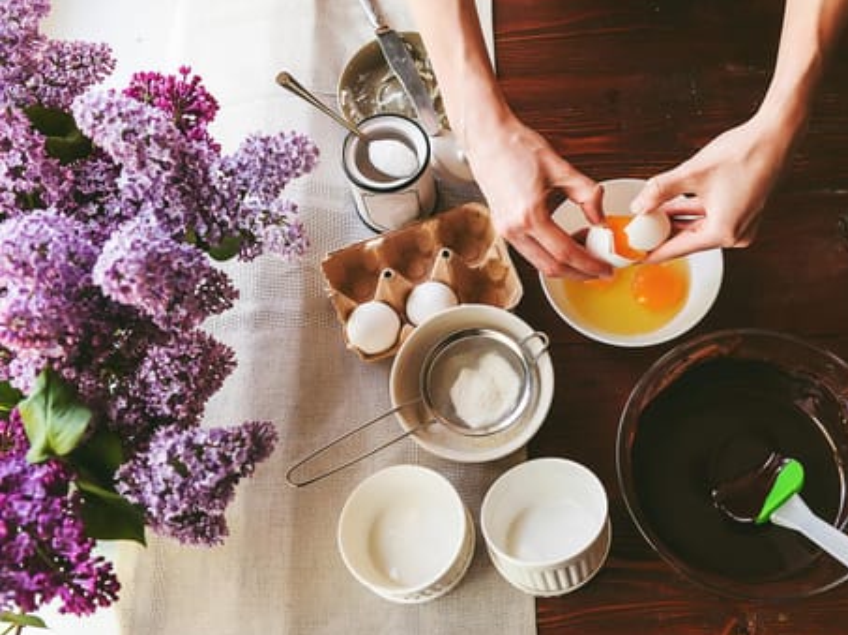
For the log: distance between the white ceramic bowl at [697, 270] and the glass mixing bowl at [736, 435]?
Options: 0.15 m | 0.04 m | 0.09 m | 0.06 m
0.15 m
For this image, determine the depth of the melted chocolate at [723, 452].
Options: 1.70 m | 1.03 m
1.03 m
The white ceramic bowl at [697, 270] — depth?
Options: 1.10 m | 0.69 m
1.10 m
Give an estimate of the distance between the white bowl with yolk at [633, 285] and the cardboard egg carton at [424, 261].
Options: 0.08 m | 0.18 m
0.18 m
Which is closer to where the photo was taken from, the point at [165, 190] or the cardboard egg carton?
Options: the cardboard egg carton | the point at [165, 190]
the point at [165, 190]
Distance of the point at [665, 244] from the lens?
Options: 1.03 m | 1.63 m
1.03 m
Range to the glass mixing bowl at [736, 435]?
Options: 0.28 m | 1.04 m | 0.15 m | 0.54 m
1.04 m
Estimate the camera's range to the white bowl with yolk at [633, 285].
Options: 1.72 m | 4.20 m | 2.69 m | 1.10 m
1.10 m
